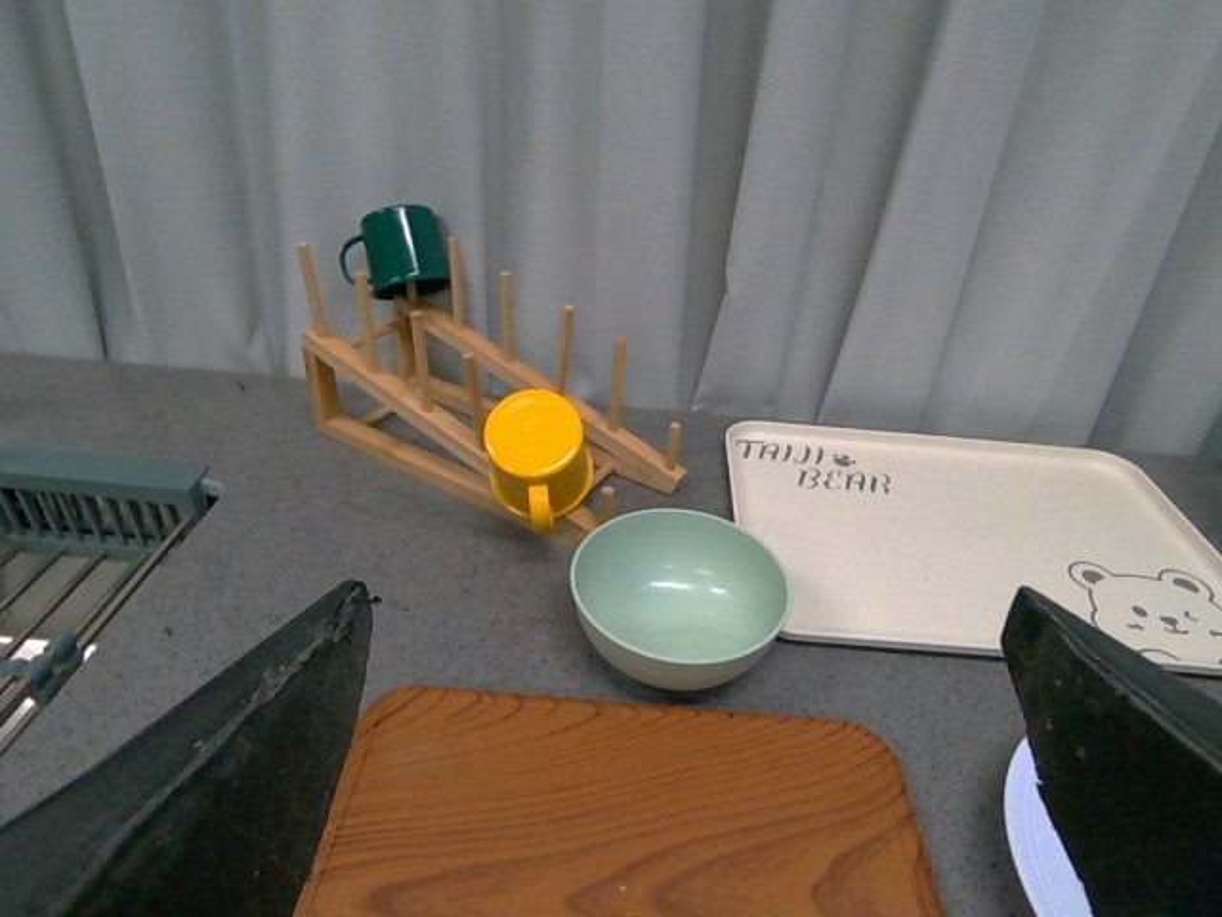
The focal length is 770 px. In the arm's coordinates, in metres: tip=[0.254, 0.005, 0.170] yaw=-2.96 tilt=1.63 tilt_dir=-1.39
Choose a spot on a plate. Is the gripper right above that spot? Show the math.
Plate: pixel (1016, 841)
Spot straight below the gripper: below the image
Error right in the image: about 0.194 m
Error up in the image: about 0.162 m
Image right, in the arm's axes = (cos(yaw), sin(yaw)) = (cos(-2.96), sin(-2.96)) = (-0.984, -0.181)
Image up, in the arm's axes = (-sin(yaw), cos(yaw)) = (0.181, -0.984)
Move = error right * image right + error up * image up = 0.194 * (-0.984, -0.181) + 0.162 * (0.181, -0.984) = (-0.162, -0.195) m
Target = tip + move = (0.254, 0.005) + (-0.162, -0.195) = (0.092, -0.190) m
Length of the move = sqrt((-0.162)^2 + (-0.195)^2) = 0.254 m
Lined up (within 0.02 m)? 0.254 >= 0.02, so no
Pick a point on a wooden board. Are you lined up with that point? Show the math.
Wooden board: pixel (611, 805)
Spot straight below the gripper: below the image
Error right in the image: about -0.001 m
Error up in the image: about 0.187 m
Image right, in the arm's axes = (cos(yaw), sin(yaw)) = (cos(-2.96), sin(-2.96)) = (-0.984, -0.181)
Image up, in the arm's axes = (-sin(yaw), cos(yaw)) = (0.181, -0.984)
Move = error right * image right + error up * image up = -0.001 * (-0.984, -0.181) + 0.187 * (0.181, -0.984) = (0.035, -0.184) m
Target = tip + move = (0.254, 0.005) + (0.035, -0.184) = (0.289, -0.179) m
Length of the move = sqrt(0.035^2 + (-0.184)^2) = 0.187 m
Lined up (within 0.02 m)? 0.187 >= 0.02, so no
